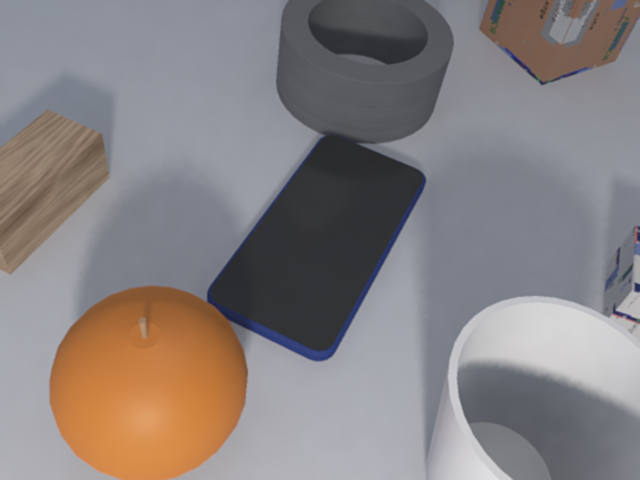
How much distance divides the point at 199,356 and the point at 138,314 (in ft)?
0.091

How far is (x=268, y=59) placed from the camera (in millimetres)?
470

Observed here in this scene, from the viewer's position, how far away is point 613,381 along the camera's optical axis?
0.263 m

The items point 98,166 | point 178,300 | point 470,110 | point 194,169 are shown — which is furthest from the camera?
point 470,110

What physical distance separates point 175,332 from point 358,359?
111 mm

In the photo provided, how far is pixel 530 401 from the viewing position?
296 mm

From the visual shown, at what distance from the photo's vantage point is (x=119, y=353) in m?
0.240

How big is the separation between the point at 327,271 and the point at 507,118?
192 millimetres

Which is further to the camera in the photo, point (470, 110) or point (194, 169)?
point (470, 110)

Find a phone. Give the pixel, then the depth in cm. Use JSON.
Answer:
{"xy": [318, 247], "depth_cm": 36.0}

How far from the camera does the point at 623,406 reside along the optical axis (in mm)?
260

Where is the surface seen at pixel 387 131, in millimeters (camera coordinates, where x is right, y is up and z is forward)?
(42, 68, 423)

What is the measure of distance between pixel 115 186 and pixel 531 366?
0.240m

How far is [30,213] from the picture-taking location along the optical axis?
0.330 m

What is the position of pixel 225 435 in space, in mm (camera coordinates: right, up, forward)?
(-36, -75, 260)

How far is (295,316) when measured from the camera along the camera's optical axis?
1.085 feet

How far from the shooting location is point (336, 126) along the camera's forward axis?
41.9cm

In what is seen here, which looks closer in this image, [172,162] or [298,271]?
[298,271]
